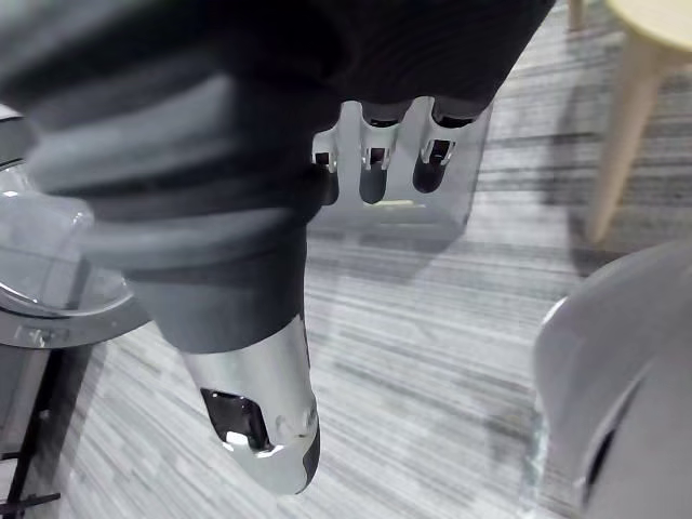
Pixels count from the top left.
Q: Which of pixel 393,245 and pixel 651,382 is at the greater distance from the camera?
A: Pixel 393,245.
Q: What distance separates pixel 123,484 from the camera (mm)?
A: 1095 mm.
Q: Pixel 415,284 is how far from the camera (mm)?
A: 663 mm.
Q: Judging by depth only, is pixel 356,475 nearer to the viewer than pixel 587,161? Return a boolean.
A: False
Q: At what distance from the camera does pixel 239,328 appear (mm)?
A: 62 mm.
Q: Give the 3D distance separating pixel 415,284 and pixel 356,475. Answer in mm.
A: 403 mm.
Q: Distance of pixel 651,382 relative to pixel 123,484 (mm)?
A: 1454 mm.
